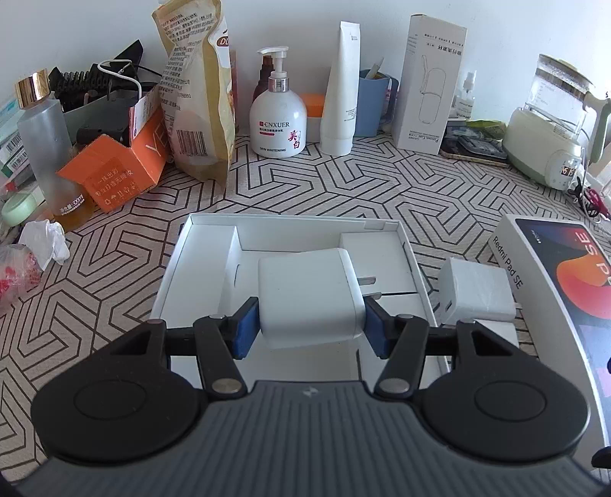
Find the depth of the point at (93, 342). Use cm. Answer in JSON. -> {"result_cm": 16.1}
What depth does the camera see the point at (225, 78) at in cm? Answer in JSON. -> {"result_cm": 23.8}
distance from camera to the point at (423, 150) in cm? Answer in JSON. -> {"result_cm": 41.2}
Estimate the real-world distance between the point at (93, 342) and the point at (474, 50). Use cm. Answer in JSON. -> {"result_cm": 70.1}
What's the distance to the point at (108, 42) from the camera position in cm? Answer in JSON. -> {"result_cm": 28.7}
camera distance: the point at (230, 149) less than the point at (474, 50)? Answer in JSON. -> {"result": true}
